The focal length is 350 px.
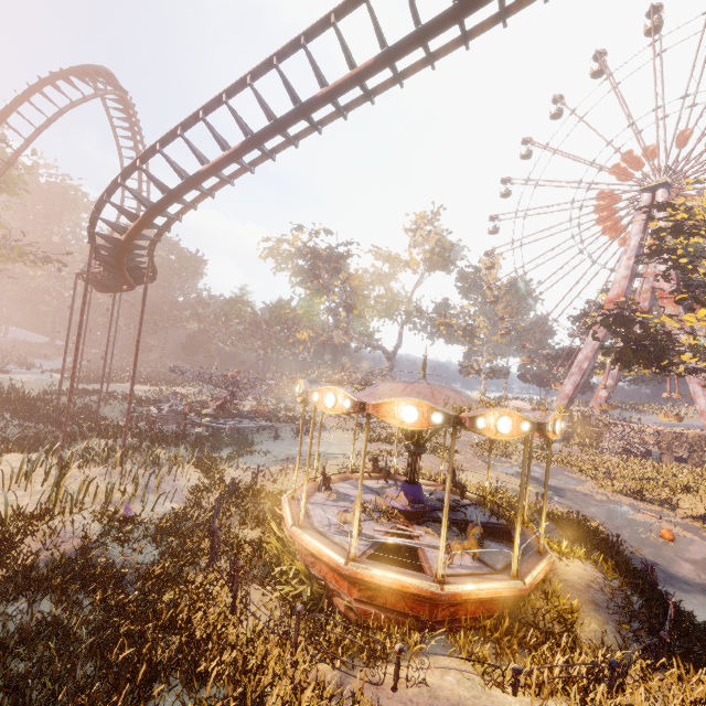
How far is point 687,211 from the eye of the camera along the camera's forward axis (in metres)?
21.0

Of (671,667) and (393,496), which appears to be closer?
(671,667)

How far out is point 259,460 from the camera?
64.2 feet

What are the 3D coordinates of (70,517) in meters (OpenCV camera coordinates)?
(-7.64, 4.45, 9.53)

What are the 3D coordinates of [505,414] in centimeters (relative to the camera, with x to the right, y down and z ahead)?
(331, 133, 764)

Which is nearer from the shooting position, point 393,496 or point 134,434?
point 393,496

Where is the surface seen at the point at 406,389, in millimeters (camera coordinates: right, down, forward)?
(1522, 1051, 10039)

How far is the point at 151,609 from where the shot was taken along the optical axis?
7.40 m

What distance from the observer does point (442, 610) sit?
25.2 feet

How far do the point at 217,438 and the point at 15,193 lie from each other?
24.7m

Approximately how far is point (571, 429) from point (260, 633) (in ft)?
128

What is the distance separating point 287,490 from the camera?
15656 mm

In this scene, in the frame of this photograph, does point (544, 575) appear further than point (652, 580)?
No

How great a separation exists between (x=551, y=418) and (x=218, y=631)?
29.1 ft

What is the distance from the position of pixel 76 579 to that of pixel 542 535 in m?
11.1

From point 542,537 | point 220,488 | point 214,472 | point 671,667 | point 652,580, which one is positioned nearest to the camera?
point 671,667

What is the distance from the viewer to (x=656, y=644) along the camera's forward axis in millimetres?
7785

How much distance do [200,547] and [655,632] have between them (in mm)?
11505

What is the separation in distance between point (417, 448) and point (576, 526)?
8.14 metres

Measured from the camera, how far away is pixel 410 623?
7.71m

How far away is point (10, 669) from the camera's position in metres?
5.34

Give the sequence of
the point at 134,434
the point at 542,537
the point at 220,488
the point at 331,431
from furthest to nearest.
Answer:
the point at 331,431 > the point at 134,434 > the point at 220,488 > the point at 542,537

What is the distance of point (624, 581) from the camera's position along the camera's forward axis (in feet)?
32.3
